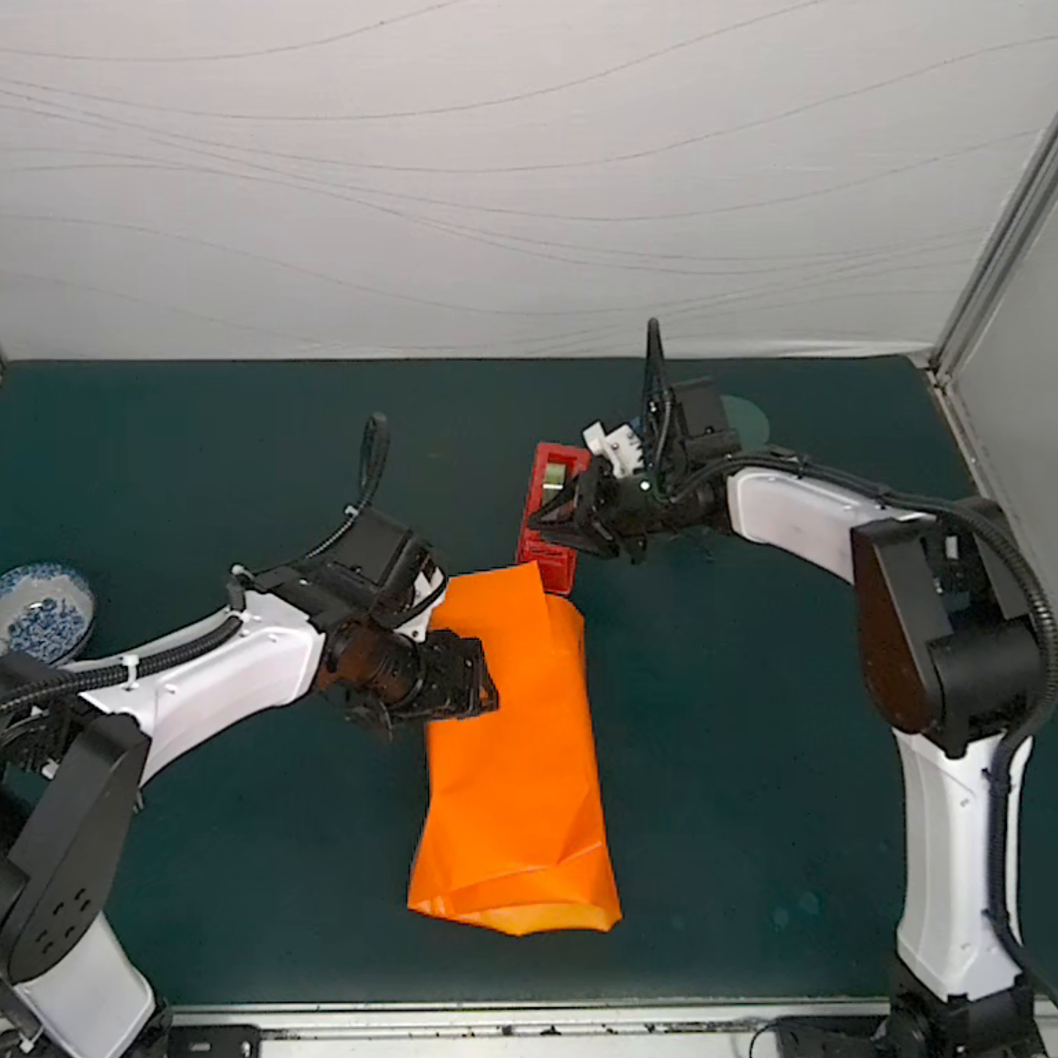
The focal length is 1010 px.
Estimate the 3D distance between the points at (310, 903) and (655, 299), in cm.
77.5
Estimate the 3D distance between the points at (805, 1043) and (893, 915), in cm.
13.7
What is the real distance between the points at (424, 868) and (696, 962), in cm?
23.2
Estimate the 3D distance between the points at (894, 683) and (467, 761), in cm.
36.5
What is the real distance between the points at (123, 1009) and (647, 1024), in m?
0.407
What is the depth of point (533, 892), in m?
0.780
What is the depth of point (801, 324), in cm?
124.5
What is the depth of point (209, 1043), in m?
0.762
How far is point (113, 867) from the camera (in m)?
0.487
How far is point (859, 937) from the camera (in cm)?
82.3
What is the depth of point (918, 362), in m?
1.287
